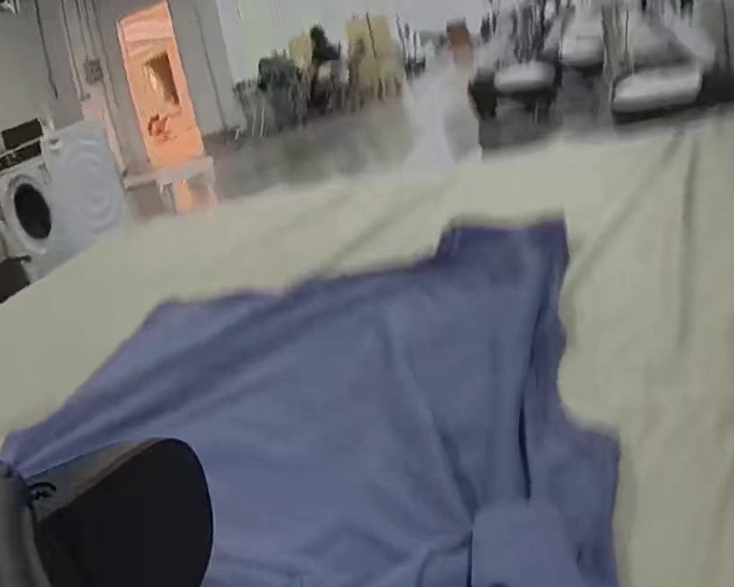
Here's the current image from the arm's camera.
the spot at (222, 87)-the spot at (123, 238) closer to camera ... the spot at (123, 238)
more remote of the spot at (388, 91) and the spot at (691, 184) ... the spot at (388, 91)
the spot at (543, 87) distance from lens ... 3.6 m
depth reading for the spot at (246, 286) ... 0.8 m
